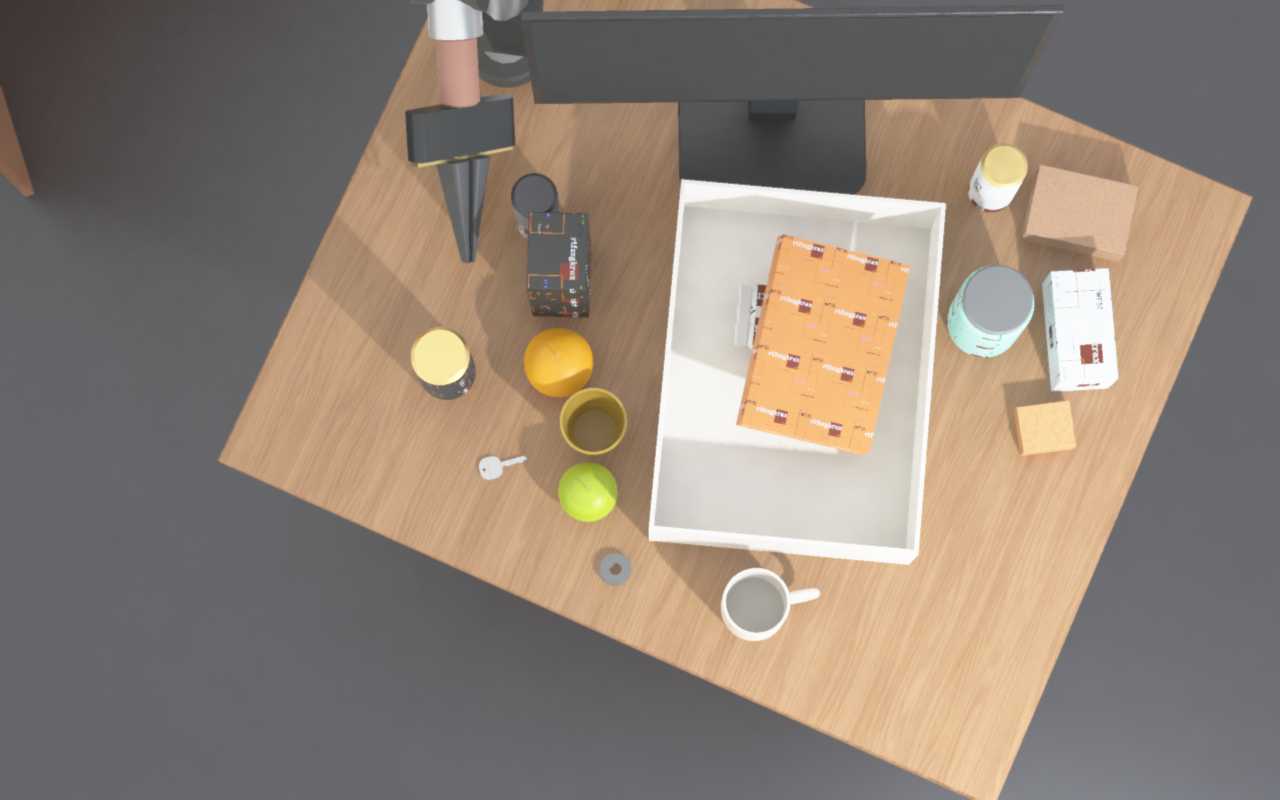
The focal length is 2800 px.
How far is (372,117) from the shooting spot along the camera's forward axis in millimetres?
4207

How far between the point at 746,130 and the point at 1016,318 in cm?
40.9

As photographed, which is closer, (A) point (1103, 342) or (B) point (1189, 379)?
(A) point (1103, 342)

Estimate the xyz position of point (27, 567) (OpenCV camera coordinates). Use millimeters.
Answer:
(-897, 245, 4107)

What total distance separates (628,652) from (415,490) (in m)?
0.914

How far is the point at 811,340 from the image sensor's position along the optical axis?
3154 mm

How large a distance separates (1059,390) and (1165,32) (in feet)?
3.774

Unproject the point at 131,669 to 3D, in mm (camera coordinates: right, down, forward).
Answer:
(-741, 393, 4084)

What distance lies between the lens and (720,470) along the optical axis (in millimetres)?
3245

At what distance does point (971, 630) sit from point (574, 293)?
0.601 metres

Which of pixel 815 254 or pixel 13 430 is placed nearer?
pixel 815 254

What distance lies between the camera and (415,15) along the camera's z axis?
13.878ft

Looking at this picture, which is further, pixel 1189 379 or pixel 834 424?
pixel 1189 379

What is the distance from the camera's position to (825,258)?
3160 millimetres

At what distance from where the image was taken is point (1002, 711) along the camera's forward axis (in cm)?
320.6

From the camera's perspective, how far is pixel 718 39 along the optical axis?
291.8 centimetres

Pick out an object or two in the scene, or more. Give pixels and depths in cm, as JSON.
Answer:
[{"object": "box", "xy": [1044, 428], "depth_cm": 322.6}, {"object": "cup", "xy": [593, 421], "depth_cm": 325.3}]

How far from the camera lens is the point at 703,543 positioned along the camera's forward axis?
3.213 metres
